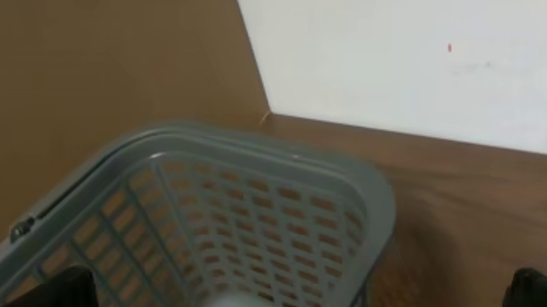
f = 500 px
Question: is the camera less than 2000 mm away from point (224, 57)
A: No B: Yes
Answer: B

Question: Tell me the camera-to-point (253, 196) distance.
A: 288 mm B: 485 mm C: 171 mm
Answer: B

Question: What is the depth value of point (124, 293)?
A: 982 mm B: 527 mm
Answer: B

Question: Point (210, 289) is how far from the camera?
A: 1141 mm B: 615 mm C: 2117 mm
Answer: B

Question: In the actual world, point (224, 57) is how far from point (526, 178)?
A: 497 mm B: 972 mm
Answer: A

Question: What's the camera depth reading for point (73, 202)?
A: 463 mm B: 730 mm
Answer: A

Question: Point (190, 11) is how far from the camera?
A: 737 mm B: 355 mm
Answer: A

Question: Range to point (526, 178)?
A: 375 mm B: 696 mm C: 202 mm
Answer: B

